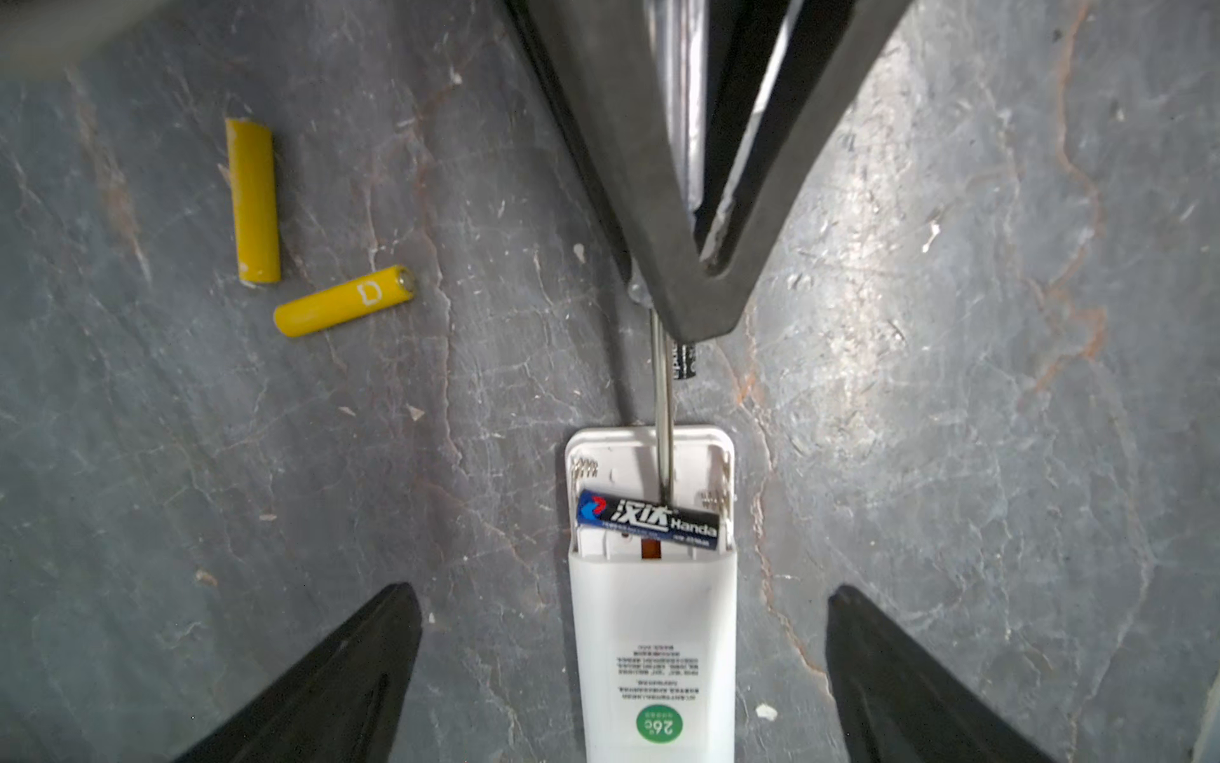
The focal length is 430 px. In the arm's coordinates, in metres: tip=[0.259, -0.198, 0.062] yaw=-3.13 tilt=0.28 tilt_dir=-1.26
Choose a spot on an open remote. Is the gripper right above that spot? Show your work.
Open remote: pixel (653, 634)
Going straight down, the gripper lands at: (623, 524)
Error right in the image ≈ 0.010 m
Error up in the image ≈ -0.037 m
Image right, in the arm's axes = (cos(yaw), sin(yaw)) = (cos(-3.13), sin(-3.13)) = (-1.000, -0.012)
Image up, in the arm's axes = (-sin(yaw), cos(yaw)) = (0.012, -1.000)
Move = error right × image right + error up × image up = 0.010 × (-1.000, -0.012) + (-0.037) × (0.012, -1.000) = (-0.010, 0.037) m
Target = tip + move = (0.259, -0.198) + (-0.010, 0.037) = (0.249, -0.161) m
Distance to move = √((-0.010)² + 0.037²) = 0.038 m
Lined up (within 0.02 m)? 0.038 ≥ 0.02, so no
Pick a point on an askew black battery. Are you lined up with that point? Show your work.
Askew black battery: pixel (647, 521)
Going straight down, the gripper lands at: (623, 524)
Error right in the image ≈ 0.007 m
Error up in the image ≈ 0.000 m
Image right, in the arm's axes = (cos(yaw), sin(yaw)) = (cos(-3.13), sin(-3.13)) = (-1.000, -0.012)
Image up, in the arm's axes = (-sin(yaw), cos(yaw)) = (0.012, -1.000)
Move = error right × image right + error up × image up = 0.007 × (-1.000, -0.012) + 0.000 × (0.012, -1.000) = (-0.007, 0.000) m
Target = tip + move = (0.259, -0.198) + (-0.007, 0.000) = (0.252, -0.198) m
Distance to move = √((-0.007)² + 0.000²) = 0.007 m
Lined up (within 0.02 m)? 0.007 < 0.02, so yes
